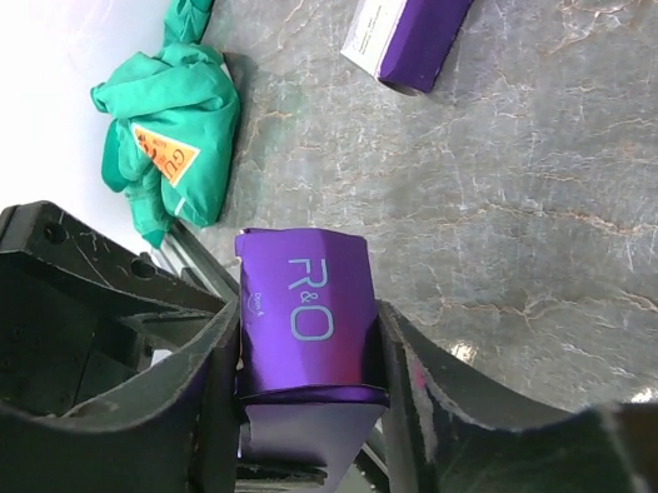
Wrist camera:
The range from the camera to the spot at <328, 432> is 0.136 m.
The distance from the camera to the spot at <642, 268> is 0.189 m.
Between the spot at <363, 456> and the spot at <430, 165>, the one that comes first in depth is the spot at <430, 165>.
